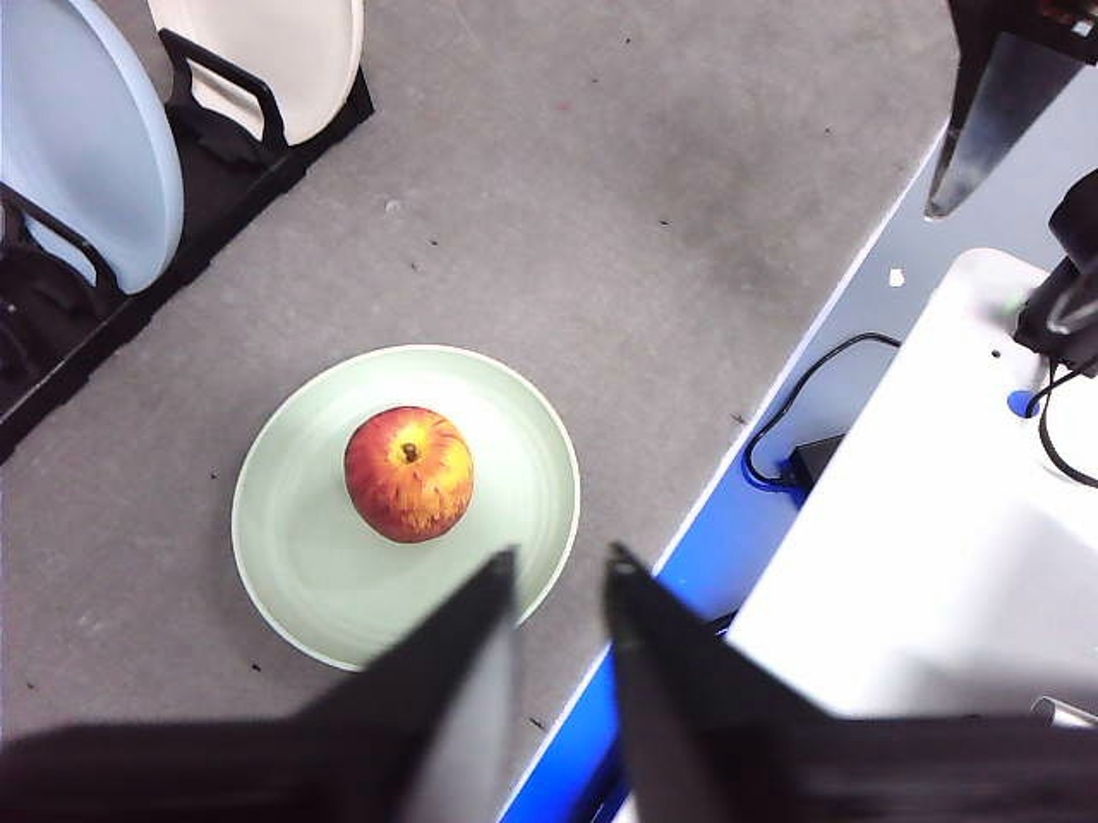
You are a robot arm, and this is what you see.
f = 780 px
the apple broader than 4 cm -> yep
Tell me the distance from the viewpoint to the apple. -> Looking through the camera, the apple is about 41.0 cm away.
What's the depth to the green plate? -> In camera coordinates, the green plate has a depth of 45.0 cm.
